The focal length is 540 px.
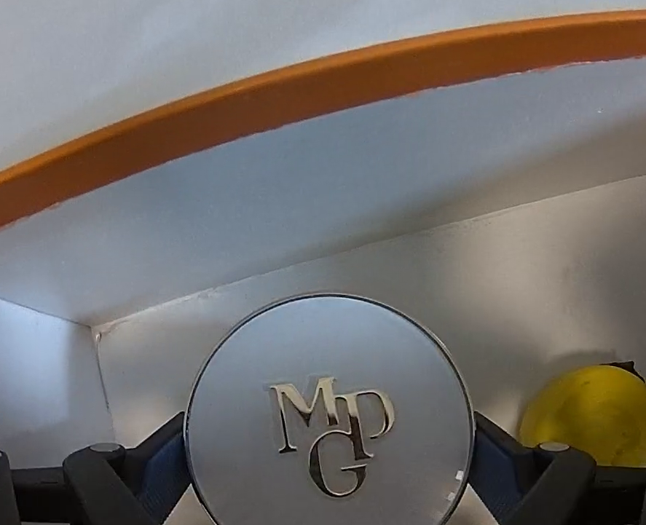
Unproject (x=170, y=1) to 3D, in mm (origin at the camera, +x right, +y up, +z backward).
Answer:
(-69, 118, -222)

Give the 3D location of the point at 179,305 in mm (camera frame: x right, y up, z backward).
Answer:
(-47, -14, -177)

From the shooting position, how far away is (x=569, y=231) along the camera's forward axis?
180 millimetres

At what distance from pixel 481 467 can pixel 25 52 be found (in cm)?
25.1

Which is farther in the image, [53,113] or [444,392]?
[53,113]

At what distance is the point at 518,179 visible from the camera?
0.508ft

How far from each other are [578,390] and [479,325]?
1.59 inches

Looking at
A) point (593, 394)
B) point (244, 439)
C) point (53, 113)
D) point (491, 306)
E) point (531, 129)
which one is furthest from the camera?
point (53, 113)

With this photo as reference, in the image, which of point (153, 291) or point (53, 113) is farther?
point (53, 113)

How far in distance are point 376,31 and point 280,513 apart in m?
0.186

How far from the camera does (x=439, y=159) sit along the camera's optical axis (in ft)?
0.414

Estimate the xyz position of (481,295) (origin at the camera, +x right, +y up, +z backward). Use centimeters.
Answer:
(5.2, -1.0, -17.6)

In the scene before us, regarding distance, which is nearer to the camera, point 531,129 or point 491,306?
point 531,129

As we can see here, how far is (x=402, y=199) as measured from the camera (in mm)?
146

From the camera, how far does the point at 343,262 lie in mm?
179

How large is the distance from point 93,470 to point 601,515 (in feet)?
0.291

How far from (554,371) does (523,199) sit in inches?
2.31

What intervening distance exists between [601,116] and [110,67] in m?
0.190

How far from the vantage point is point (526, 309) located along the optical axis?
0.174m

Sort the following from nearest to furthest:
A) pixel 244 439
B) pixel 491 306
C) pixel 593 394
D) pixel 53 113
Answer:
pixel 244 439 → pixel 593 394 → pixel 491 306 → pixel 53 113

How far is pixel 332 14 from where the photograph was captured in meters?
0.216

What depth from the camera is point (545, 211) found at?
0.182 m

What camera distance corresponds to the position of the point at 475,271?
0.582 feet
